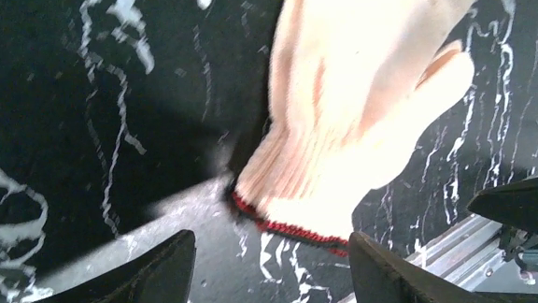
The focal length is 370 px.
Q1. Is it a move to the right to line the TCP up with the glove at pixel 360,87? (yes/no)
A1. yes

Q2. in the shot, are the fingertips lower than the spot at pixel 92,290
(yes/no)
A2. no

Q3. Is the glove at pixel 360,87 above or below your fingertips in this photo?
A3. above

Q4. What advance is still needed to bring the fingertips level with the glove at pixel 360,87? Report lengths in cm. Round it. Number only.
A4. 7

